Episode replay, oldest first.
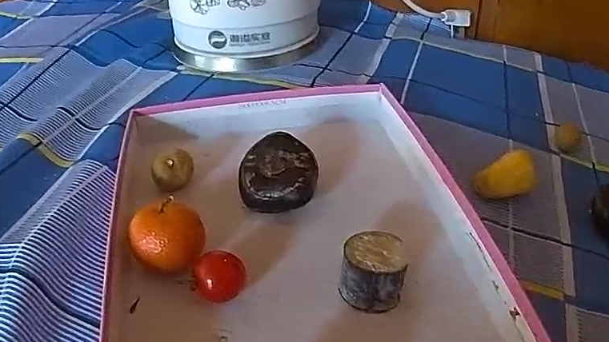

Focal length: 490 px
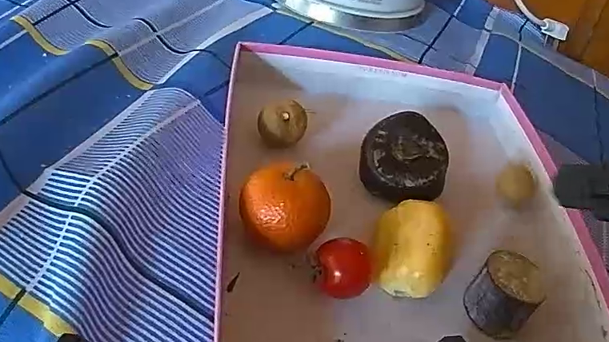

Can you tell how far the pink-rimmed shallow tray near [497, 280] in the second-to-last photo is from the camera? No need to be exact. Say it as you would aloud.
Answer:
Two hundred nineteen millimetres
